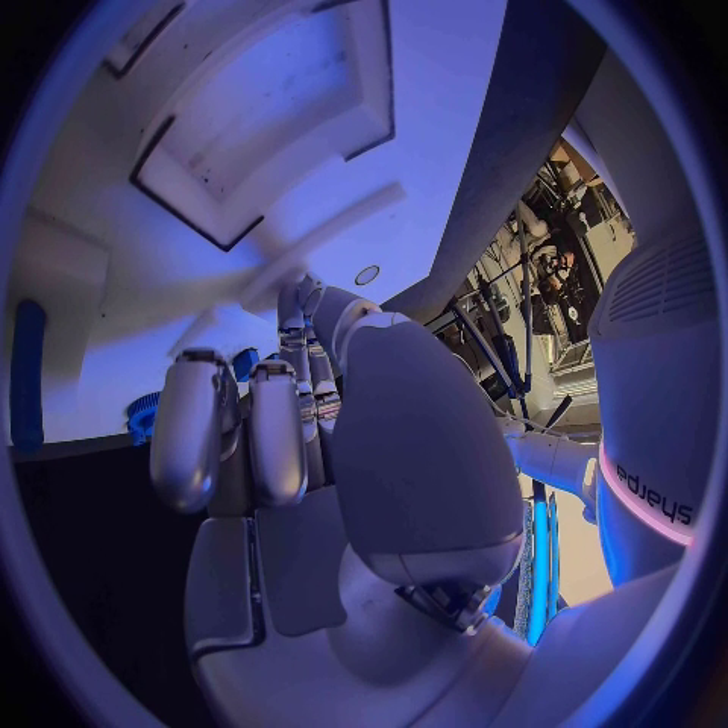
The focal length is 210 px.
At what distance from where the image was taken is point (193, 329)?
4.01 inches

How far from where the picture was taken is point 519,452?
1.255 feet

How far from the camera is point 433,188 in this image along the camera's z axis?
109mm

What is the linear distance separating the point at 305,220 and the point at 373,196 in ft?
0.12

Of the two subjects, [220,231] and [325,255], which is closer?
[220,231]

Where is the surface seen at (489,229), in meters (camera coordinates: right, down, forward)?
(0.168, -0.138, 0.210)

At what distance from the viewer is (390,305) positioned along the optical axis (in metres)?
0.28

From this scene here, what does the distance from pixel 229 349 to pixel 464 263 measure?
12.87 inches

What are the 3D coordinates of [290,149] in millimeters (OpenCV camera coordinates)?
(-19, -48, 43)

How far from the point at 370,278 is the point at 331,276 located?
1.87 inches

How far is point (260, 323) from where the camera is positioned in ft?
0.46

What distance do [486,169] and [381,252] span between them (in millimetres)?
100

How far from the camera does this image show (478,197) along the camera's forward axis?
0.14 m

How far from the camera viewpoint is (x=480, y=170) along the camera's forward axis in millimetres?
108

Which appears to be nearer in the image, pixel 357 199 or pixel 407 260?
pixel 357 199

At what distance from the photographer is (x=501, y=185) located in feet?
0.44

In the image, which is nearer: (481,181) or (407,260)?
(481,181)

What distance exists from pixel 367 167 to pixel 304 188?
31mm

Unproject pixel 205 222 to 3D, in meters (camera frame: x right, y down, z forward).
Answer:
(-0.045, -0.033, 0.044)

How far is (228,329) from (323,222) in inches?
3.44

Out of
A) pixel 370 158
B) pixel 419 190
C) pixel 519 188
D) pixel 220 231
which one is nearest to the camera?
pixel 220 231

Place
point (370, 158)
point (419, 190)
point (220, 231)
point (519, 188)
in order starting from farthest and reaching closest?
point (519, 188)
point (419, 190)
point (370, 158)
point (220, 231)

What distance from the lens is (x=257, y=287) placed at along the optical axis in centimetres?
10.7
